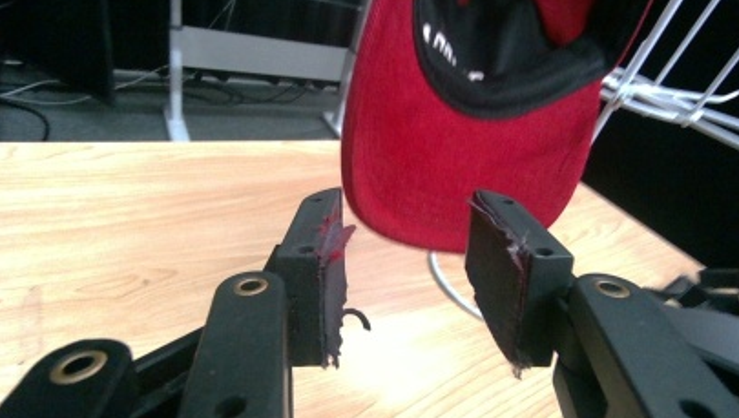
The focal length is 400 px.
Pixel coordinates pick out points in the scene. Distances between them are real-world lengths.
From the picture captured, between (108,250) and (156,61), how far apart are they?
1.906 m

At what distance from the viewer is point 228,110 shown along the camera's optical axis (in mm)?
1885

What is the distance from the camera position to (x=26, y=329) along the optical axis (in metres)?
0.234

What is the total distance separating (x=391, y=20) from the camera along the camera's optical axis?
14.4 centimetres

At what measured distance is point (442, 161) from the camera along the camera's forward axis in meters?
0.191

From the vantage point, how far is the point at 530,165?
0.212 m

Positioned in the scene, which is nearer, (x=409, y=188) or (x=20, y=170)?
(x=409, y=188)

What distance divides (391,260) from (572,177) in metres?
0.192

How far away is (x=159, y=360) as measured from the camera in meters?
0.062

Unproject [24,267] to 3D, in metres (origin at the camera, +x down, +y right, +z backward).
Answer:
(0.039, -0.232, -0.265)

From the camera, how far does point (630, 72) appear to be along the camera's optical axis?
0.267 m

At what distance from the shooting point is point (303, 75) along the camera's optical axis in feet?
5.909

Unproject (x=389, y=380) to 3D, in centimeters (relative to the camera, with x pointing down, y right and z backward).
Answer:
(11.8, 1.4, -27.2)

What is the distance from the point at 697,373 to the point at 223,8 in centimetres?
200.1

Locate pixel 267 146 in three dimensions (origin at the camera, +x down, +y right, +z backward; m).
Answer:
(-0.075, -0.124, -0.483)

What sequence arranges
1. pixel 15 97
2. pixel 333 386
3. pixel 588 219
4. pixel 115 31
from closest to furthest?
pixel 333 386 → pixel 588 219 → pixel 15 97 → pixel 115 31

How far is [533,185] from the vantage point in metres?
0.217

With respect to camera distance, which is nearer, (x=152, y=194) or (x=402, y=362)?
(x=402, y=362)

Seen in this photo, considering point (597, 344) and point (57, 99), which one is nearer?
point (597, 344)

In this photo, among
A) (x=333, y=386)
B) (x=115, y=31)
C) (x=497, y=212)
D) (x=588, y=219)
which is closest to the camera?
(x=497, y=212)

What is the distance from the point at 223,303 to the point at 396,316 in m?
0.270

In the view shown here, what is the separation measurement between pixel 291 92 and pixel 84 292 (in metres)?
2.142

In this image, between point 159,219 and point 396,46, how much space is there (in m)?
0.274
